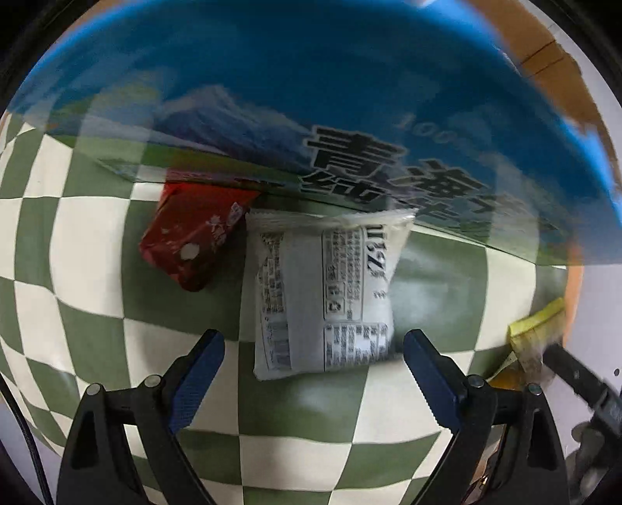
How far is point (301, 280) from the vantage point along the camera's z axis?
0.098 m

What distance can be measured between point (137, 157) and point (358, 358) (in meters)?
0.129

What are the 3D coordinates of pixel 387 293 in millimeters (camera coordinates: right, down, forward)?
(31, 12, 96)

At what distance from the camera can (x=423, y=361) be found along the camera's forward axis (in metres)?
0.084

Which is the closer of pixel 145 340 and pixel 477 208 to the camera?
pixel 477 208

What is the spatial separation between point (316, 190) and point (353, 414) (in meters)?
0.125

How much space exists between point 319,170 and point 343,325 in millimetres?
63

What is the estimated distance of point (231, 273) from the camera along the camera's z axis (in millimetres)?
113

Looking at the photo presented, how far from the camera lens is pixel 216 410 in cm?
11.3

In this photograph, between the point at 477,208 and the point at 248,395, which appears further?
the point at 248,395

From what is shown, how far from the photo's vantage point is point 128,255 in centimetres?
10.2

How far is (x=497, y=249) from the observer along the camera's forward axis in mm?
126

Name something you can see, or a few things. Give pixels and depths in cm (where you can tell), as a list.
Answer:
- yellow-edged packet (536, 330)
- blue cardboard box (311, 97): 3.8 cm
- red packet (191, 241): 8.6 cm
- white snack packet (322, 295): 9.7 cm
- green-and-white checked blanket (93, 253)

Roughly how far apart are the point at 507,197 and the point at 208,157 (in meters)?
0.101

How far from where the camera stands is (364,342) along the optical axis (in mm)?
100

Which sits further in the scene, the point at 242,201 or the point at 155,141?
the point at 242,201

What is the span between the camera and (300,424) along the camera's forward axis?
0.119 meters

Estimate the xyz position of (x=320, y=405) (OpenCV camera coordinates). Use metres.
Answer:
(0.004, 0.081, 0.119)
